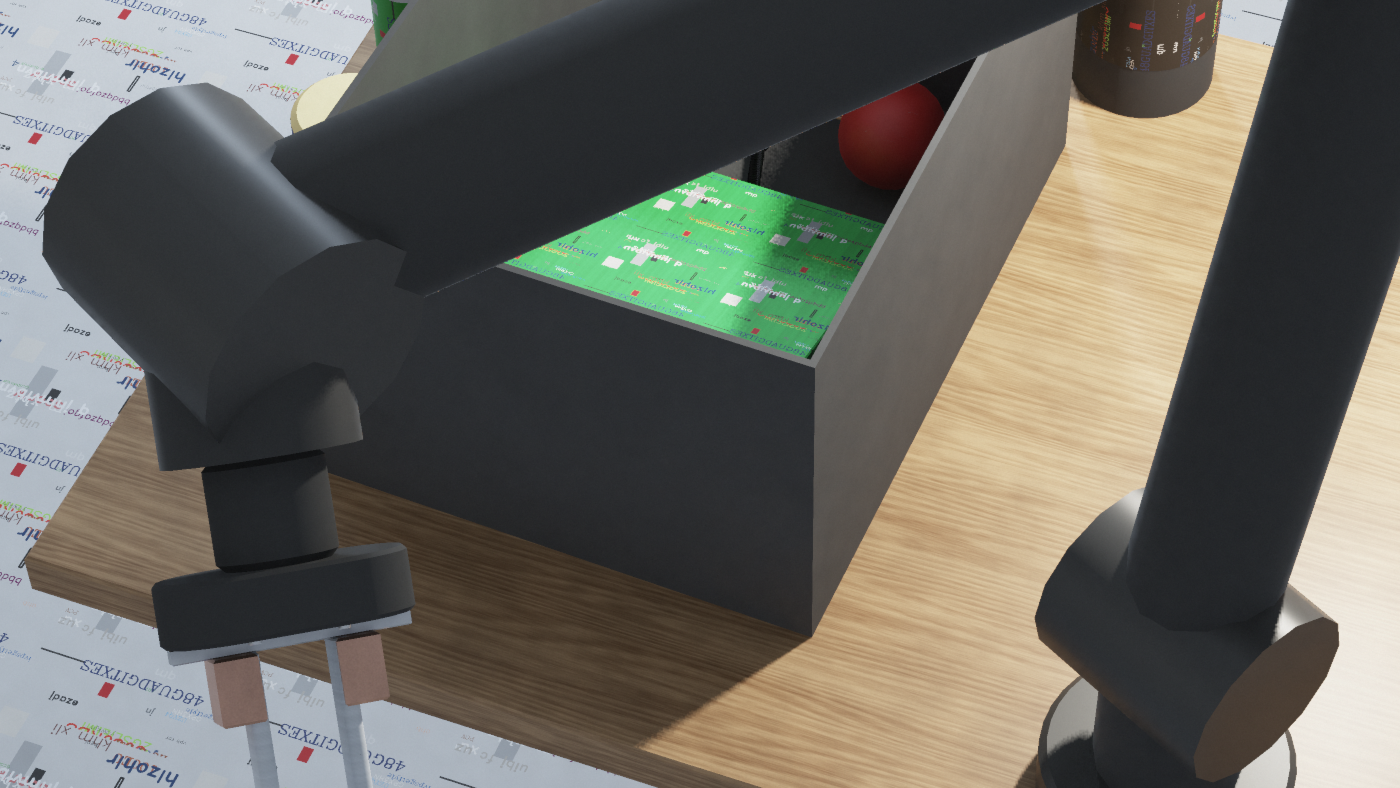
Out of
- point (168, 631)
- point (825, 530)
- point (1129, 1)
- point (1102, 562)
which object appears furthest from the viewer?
point (1129, 1)

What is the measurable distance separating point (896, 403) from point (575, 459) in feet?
0.593

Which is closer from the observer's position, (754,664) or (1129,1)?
(754,664)

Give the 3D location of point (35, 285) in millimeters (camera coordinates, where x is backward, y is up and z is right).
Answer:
(-2917, 93, -568)

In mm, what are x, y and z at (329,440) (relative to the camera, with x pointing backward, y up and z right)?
(-1261, -17, -137)

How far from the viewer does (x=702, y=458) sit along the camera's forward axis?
1.750m

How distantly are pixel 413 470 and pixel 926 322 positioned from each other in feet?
0.956

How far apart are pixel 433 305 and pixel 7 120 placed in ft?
4.583

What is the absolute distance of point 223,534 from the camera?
4.168 feet

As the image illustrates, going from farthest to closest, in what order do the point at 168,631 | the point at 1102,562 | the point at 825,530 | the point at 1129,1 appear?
the point at 1129,1, the point at 825,530, the point at 1102,562, the point at 168,631

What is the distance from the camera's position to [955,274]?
1.886 m

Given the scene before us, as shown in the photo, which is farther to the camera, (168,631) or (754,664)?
(754,664)

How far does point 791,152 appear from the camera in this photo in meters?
2.057

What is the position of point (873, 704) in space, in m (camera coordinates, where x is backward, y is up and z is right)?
(-1.796, -0.163, 0.091)

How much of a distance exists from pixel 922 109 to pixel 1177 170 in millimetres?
168

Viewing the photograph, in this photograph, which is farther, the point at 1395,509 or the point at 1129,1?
the point at 1129,1

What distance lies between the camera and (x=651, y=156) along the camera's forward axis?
1.264m

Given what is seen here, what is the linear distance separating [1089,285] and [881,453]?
21.1cm

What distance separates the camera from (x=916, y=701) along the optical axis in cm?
179.7

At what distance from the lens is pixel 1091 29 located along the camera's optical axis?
2044 mm

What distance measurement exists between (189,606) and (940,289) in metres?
0.699

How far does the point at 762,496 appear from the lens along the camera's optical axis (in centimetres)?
175.2

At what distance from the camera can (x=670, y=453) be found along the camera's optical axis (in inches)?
69.22
